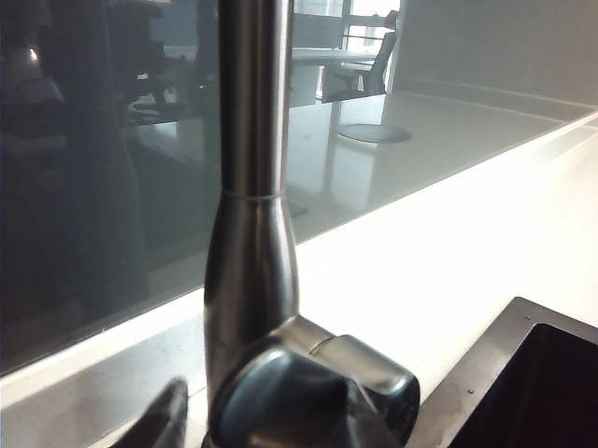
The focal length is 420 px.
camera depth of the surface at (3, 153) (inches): 6.4
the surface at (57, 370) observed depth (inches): 7.7
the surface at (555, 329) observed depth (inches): 12.8
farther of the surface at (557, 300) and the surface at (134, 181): surface at (557, 300)
